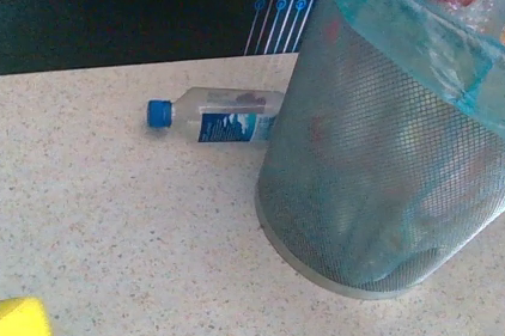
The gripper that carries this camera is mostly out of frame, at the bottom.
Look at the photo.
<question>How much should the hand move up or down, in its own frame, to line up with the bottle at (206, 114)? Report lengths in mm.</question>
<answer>117 down</answer>
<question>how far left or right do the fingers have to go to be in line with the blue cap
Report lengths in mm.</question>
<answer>128 left</answer>
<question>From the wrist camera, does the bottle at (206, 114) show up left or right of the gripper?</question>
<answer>left</answer>
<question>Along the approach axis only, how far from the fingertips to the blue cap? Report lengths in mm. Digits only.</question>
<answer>402</answer>
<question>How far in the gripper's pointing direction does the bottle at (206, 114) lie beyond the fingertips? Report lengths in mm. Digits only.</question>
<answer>400</answer>
